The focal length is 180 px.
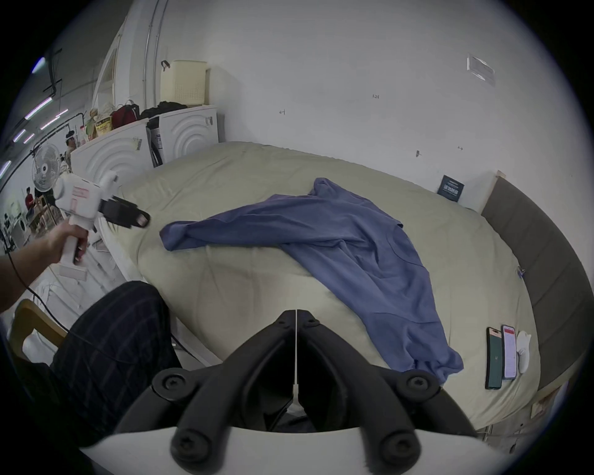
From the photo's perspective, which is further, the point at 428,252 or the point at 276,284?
the point at 428,252

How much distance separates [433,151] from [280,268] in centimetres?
116.3

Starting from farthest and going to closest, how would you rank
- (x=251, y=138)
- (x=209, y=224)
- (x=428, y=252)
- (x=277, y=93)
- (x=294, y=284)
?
1. (x=251, y=138)
2. (x=277, y=93)
3. (x=428, y=252)
4. (x=209, y=224)
5. (x=294, y=284)

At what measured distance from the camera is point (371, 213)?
0.478m

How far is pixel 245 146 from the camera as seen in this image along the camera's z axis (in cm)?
113.0

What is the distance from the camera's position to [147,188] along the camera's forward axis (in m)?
0.596

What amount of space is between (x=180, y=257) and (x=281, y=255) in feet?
0.759

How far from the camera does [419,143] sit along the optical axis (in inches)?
32.13

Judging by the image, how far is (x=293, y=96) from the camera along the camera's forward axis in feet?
3.229

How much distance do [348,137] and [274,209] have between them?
3.054ft

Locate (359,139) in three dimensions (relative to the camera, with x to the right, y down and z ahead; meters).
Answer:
(0.404, -0.644, 0.988)

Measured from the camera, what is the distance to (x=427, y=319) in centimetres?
24.6

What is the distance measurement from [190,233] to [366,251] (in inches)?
16.08

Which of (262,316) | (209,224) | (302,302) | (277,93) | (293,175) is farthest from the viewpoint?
(277,93)

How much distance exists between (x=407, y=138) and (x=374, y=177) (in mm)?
413

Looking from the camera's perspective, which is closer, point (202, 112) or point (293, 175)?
point (293, 175)

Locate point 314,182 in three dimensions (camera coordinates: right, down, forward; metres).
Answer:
(0.067, -0.218, 0.670)

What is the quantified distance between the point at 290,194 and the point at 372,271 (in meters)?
0.362

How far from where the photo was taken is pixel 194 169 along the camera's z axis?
2.429 feet

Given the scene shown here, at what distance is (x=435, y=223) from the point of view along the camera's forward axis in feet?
1.740

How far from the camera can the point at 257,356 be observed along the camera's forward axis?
61mm

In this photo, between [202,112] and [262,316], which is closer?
[262,316]

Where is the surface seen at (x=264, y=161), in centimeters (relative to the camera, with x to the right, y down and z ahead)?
(-16.7, -39.2, 84.3)
